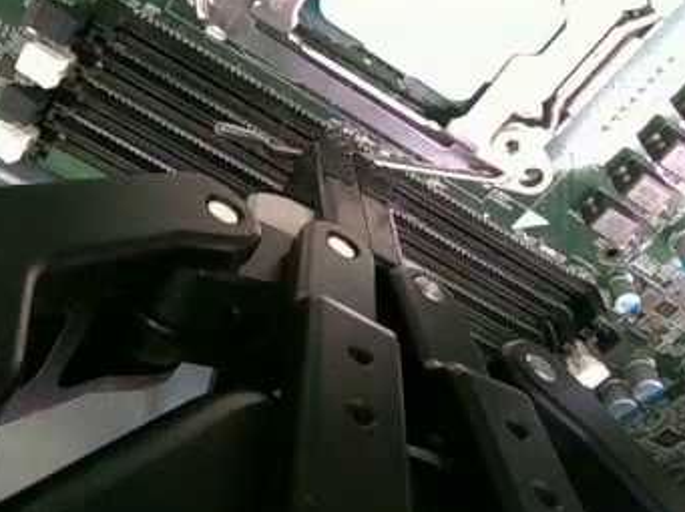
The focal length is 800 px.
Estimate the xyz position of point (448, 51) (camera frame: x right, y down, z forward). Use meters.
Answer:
(0.021, -0.041, 0.163)

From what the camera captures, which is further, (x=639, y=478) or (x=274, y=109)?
(x=274, y=109)

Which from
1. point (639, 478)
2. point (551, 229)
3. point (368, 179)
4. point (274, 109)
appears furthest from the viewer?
point (551, 229)

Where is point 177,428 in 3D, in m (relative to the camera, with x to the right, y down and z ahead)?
(-0.017, 0.017, 0.079)

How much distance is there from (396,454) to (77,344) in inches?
1.65

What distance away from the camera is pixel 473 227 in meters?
0.194

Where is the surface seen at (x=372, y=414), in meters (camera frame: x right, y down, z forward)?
(0.003, 0.016, 0.084)

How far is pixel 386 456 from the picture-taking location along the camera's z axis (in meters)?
0.079

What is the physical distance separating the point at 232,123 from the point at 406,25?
0.045m

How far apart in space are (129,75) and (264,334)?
3.29 inches

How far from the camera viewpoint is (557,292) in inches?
8.18

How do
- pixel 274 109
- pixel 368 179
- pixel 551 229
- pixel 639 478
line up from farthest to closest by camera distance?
pixel 551 229
pixel 274 109
pixel 368 179
pixel 639 478

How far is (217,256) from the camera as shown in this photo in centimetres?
10.5

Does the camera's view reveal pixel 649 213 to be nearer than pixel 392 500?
No

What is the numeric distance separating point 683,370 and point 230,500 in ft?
0.613

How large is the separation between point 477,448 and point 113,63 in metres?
0.116

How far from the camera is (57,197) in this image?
9.4 cm

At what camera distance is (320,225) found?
0.121m

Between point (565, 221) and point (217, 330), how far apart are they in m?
0.116

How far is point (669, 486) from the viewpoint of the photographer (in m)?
0.106

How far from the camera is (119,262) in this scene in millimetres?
93

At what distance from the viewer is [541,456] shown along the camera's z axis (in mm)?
91

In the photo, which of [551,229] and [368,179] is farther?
[551,229]
